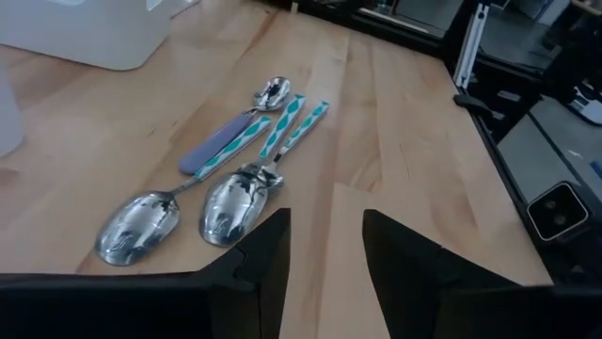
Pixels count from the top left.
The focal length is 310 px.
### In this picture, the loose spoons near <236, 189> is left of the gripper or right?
Left.

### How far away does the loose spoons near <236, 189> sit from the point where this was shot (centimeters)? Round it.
22 centimeters.

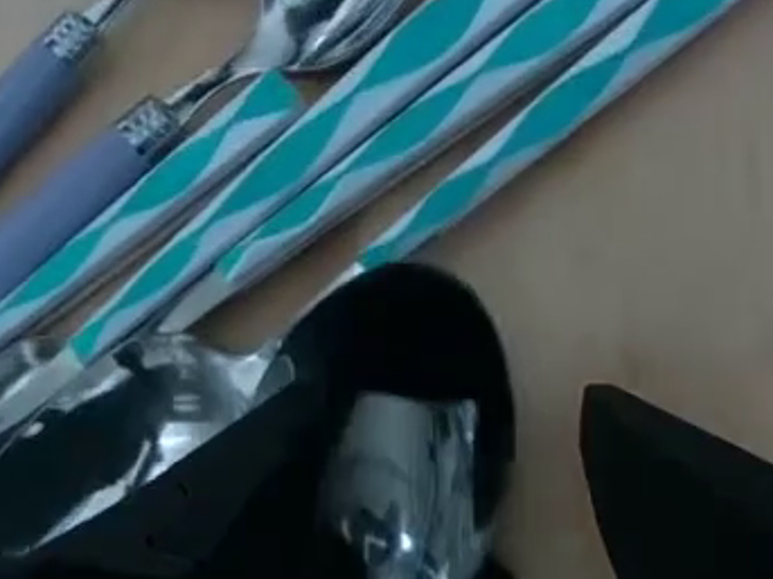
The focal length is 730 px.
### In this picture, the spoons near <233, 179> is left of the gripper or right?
Left.

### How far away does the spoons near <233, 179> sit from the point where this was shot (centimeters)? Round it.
13 centimeters.

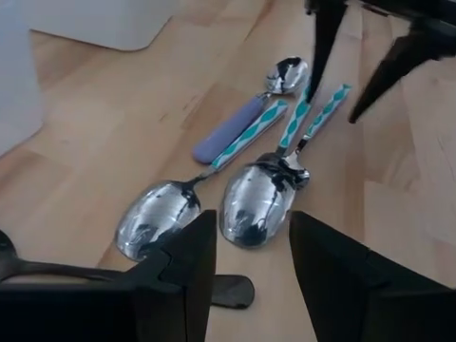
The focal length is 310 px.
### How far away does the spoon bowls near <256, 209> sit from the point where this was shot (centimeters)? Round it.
18 centimeters.

